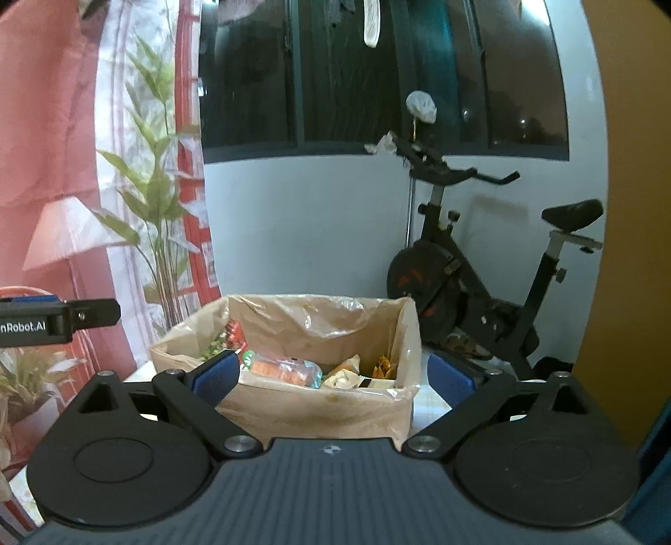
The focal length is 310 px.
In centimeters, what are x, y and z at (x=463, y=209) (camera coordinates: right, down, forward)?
(64.6, -34.5, 143.5)

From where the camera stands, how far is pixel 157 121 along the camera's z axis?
64.7 centimetres

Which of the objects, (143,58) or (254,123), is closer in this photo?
(143,58)

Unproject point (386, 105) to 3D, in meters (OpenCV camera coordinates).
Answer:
(0.312, -1.017, 1.621)

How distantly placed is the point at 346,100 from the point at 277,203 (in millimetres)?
748

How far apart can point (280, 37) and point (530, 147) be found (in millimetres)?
1316

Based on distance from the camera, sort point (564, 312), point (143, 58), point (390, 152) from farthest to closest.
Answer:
1. point (390, 152)
2. point (564, 312)
3. point (143, 58)

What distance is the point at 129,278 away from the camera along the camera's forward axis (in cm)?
63.6

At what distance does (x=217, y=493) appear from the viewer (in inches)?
1.61

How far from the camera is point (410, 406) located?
24.8 centimetres

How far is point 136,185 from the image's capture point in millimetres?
623

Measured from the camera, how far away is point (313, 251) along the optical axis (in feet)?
4.728

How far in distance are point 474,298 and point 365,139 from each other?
3.349ft

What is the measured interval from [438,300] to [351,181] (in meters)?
0.705

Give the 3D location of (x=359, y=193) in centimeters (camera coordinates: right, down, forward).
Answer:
(13.1, -42.7, 151.6)

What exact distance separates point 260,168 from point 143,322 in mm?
807

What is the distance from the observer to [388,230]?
65.11 inches

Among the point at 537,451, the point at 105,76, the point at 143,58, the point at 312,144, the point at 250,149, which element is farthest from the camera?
the point at 312,144

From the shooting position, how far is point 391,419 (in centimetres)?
24.8

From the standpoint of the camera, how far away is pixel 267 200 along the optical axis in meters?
1.273

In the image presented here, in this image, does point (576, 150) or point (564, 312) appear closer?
point (576, 150)

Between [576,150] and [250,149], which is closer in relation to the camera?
[576,150]

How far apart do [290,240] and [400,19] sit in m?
1.598
